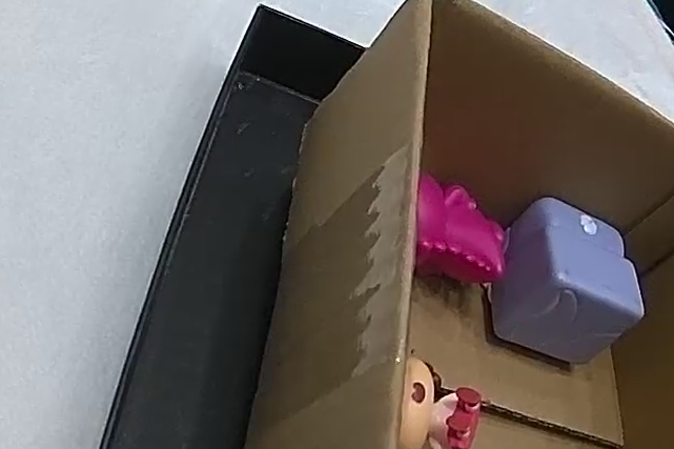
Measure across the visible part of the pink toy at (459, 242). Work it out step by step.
True size ≈ 3.2 cm
Edges: (459, 280), (461, 187)
Apparent size = sqrt((461 - 459)^2 + (280 - 187)^2) = 93 px
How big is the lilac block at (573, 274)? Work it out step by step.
True size ≈ 5.1 cm
Edges: (545, 353), (595, 218)
Apparent size = sqrt((595 - 545)^2 + (353 - 218)^2) = 144 px
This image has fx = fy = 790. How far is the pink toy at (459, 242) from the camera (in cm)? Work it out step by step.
Distance = focal length * true size / apparent size = 790 * 3.2 / 93 = 27.2 cm
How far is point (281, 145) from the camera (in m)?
0.29
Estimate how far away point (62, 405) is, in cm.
21.1
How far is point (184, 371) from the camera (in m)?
0.23
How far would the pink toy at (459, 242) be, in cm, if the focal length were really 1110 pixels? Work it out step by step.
Distance = focal length * true size / apparent size = 1110 * 3.2 / 93 = 38.2 cm
